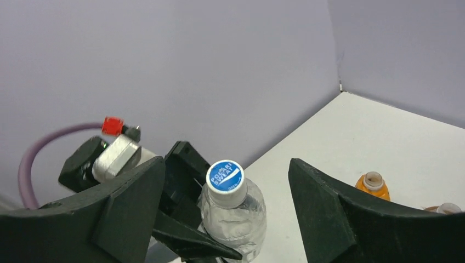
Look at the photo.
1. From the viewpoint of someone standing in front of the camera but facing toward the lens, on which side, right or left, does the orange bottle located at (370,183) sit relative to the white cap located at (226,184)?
left
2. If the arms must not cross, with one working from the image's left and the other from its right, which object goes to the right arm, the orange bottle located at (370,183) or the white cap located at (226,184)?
the orange bottle
